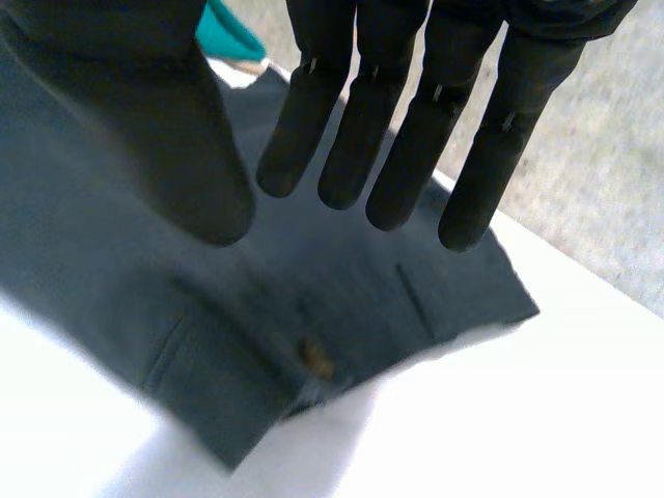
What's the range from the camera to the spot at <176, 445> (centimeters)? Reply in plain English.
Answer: Relative to the camera, the spot at <176, 445> sits at a depth of 16.8 cm.
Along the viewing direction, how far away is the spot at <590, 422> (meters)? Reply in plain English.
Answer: The spot at <590, 422> has a depth from the camera of 0.273 m.
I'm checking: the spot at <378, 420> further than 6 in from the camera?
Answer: yes
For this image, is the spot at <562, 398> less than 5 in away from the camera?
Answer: no
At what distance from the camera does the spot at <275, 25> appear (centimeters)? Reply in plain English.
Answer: The spot at <275, 25> appears at a camera distance of 71.2 cm.
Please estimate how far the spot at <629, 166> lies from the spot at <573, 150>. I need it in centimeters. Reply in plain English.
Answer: The distance from the spot at <629, 166> to the spot at <573, 150> is 6.6 cm.
